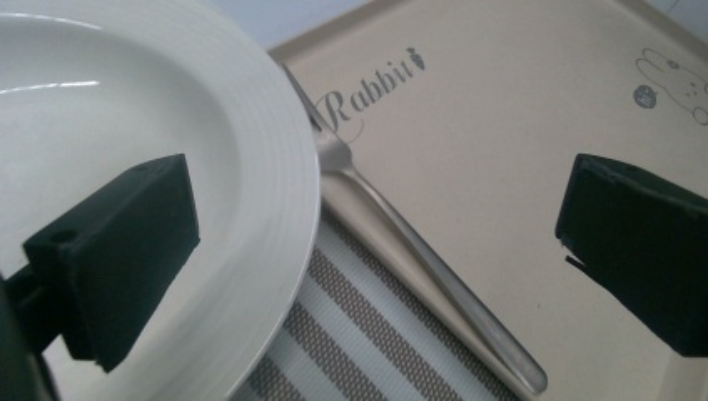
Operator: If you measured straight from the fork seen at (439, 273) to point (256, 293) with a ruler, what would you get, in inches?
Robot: 3.5 inches.
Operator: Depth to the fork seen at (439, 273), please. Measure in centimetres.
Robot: 16.9 centimetres.
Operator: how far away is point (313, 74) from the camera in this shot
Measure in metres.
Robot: 0.212 metres.
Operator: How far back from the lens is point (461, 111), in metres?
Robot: 0.224 metres.
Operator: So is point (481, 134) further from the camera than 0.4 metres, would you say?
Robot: No.
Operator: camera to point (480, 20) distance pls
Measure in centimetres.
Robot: 26.5 centimetres.
